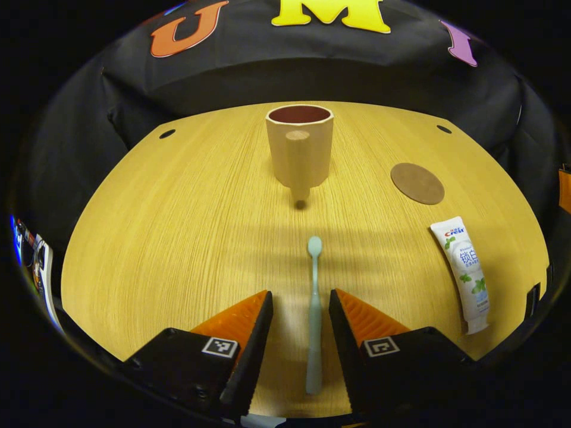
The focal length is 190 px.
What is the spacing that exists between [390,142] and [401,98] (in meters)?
0.314

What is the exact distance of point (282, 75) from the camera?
0.401 meters

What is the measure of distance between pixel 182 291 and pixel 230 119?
457mm

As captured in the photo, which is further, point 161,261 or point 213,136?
point 213,136

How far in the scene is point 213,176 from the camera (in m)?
0.277

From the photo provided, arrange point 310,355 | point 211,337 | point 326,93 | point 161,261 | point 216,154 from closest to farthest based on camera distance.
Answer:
point 211,337 < point 310,355 < point 161,261 < point 216,154 < point 326,93

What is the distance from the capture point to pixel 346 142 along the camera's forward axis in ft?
0.991

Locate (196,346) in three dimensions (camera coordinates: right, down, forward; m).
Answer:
(-0.044, 0.069, 0.061)

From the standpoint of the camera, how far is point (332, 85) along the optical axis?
41.4 cm

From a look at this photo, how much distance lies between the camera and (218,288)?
0.169 metres

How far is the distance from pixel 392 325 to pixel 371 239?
4.66 inches

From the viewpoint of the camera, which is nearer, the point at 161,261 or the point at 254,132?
the point at 161,261

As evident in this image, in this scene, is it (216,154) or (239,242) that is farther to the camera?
(216,154)

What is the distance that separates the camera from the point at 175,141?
390 millimetres

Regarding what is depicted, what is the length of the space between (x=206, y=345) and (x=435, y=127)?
0.645 meters

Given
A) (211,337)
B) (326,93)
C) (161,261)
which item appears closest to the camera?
(211,337)

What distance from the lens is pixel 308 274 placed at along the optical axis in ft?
0.559

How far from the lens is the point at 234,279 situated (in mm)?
174

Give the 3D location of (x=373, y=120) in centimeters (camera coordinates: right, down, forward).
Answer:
(20.2, -25.5, 36.4)

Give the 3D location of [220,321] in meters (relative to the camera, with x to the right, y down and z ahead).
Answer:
(-0.042, 0.074, 0.095)

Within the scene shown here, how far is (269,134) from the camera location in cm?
20.1

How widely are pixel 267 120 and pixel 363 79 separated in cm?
44.3

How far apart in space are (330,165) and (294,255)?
16.1 cm
